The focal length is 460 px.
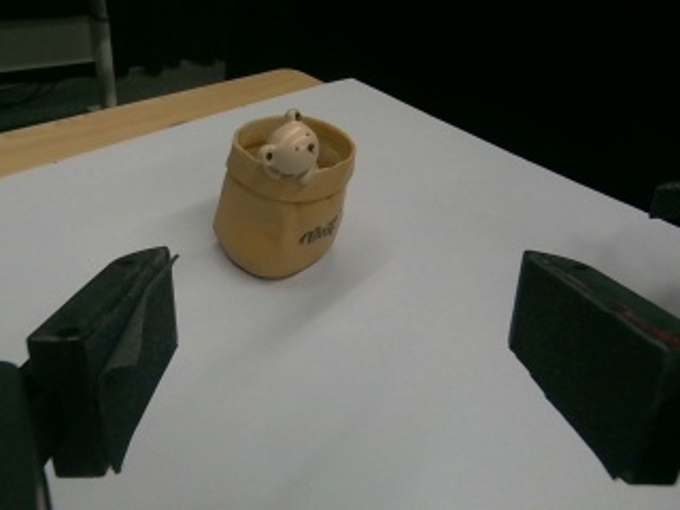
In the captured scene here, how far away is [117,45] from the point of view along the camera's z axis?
1.605 meters

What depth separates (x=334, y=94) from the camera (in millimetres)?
555

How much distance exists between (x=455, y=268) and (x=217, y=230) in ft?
0.571

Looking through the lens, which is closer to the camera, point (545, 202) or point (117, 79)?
point (545, 202)

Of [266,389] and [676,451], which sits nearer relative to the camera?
[676,451]

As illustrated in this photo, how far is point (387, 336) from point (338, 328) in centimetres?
3.0

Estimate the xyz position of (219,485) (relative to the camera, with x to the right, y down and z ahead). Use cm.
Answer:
(-5.2, 9.9, 19.4)

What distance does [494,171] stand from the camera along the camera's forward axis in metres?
0.484

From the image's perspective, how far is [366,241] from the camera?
0.348 metres

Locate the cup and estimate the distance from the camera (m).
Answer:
[281, 202], 0.257 m

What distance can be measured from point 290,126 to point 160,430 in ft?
0.525

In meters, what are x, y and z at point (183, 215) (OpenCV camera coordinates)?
(-0.113, -0.028, 0.324)

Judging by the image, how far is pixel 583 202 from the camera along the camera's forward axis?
47.0cm

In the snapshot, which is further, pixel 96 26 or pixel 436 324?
pixel 96 26

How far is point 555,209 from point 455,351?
23.2cm

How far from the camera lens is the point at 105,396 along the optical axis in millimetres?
65

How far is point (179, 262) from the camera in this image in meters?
0.288

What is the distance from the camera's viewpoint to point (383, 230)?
36.4cm
